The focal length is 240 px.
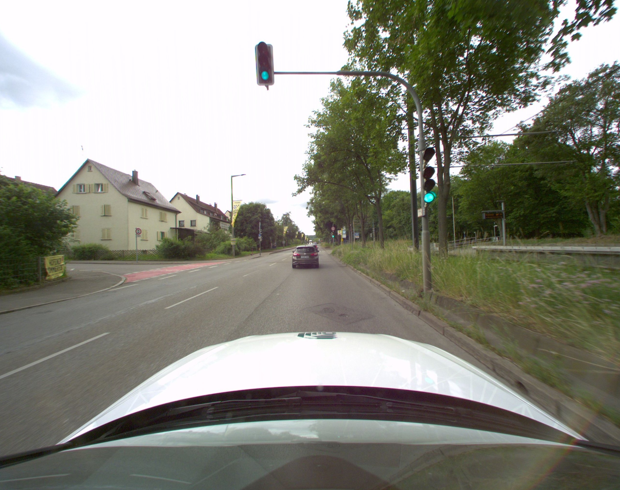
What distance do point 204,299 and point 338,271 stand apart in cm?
780

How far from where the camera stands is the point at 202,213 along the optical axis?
5152 centimetres

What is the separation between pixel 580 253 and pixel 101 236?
43846mm

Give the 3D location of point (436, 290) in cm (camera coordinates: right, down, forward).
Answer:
(283, 101, 525)

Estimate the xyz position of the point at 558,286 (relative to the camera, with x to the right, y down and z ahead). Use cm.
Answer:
(295, 49, 275)

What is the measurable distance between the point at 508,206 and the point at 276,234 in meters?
45.5

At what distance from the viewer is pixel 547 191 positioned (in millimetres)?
23400

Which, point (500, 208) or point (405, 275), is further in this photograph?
point (500, 208)

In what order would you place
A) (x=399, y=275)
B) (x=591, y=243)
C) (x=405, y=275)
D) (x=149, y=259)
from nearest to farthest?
(x=405, y=275) → (x=399, y=275) → (x=591, y=243) → (x=149, y=259)

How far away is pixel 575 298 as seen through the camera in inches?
103

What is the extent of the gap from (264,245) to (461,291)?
55.5 metres

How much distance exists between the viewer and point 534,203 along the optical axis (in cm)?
2256

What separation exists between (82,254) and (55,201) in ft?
56.1

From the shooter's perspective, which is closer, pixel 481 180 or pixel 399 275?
pixel 399 275

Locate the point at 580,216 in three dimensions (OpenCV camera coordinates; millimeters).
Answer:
(27347, -2830, 23369)

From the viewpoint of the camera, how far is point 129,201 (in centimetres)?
2911

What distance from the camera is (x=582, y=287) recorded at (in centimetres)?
289

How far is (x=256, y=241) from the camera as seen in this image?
5016 cm

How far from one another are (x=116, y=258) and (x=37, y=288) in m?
16.8

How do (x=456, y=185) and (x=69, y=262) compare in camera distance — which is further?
(x=456, y=185)

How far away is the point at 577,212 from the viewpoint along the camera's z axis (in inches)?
788

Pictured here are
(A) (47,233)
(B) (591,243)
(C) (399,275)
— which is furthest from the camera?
(B) (591,243)

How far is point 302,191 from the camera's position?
16.7 metres
